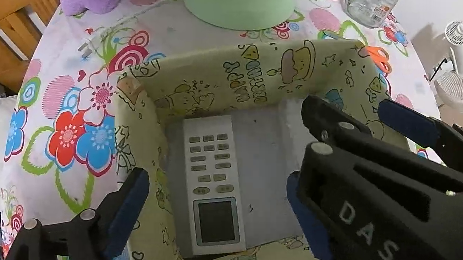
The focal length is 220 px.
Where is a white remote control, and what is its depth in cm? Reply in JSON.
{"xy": [212, 179], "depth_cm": 17.4}
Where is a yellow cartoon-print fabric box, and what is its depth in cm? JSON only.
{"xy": [210, 82], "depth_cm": 15.6}
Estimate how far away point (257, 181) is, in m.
0.194
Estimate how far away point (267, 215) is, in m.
0.182
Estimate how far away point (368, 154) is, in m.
0.066
